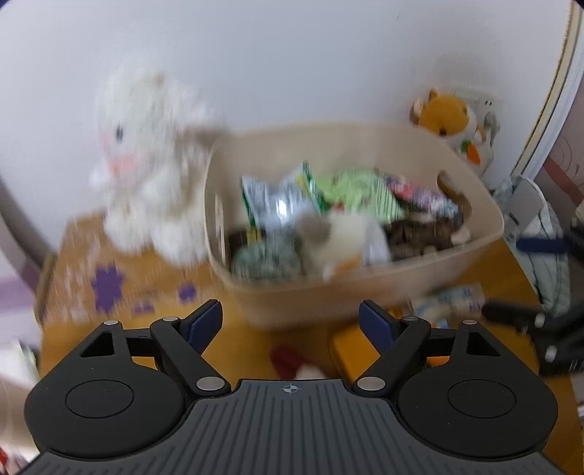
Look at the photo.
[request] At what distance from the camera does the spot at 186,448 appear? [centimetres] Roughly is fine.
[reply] 4 centimetres
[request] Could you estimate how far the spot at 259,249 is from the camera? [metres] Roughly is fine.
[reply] 0.28 metres
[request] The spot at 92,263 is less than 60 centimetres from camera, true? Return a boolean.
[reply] True
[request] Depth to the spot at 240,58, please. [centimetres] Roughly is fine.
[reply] 28 centimetres
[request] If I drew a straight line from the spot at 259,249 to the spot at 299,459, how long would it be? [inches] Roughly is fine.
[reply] 10 inches
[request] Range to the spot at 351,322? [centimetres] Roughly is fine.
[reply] 29 centimetres
